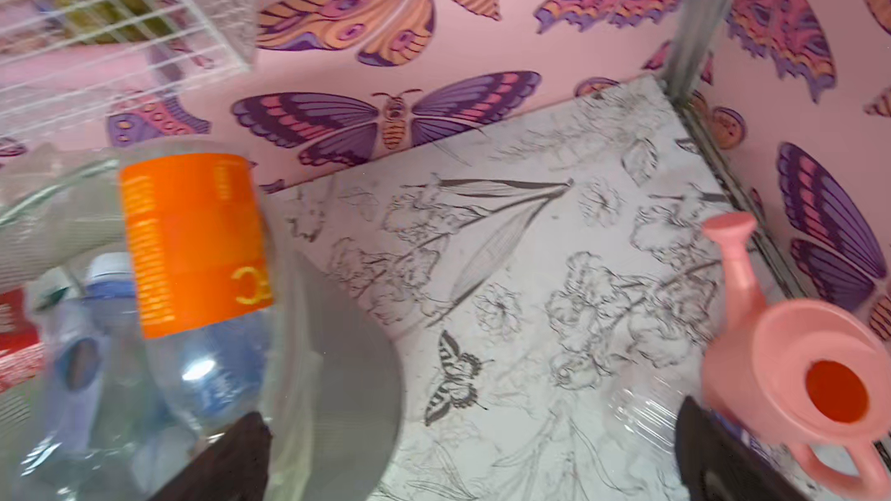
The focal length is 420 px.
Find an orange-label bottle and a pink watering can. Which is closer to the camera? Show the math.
Orange-label bottle: pixel (194, 228), depth ≈ 19.5 cm
Pink watering can: pixel (798, 373), depth ≈ 30.7 cm
Compare the depths: 19.5 < 30.7
Closer: orange-label bottle
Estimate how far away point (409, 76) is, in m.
0.508
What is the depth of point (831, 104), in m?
0.385
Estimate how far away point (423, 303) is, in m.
0.498
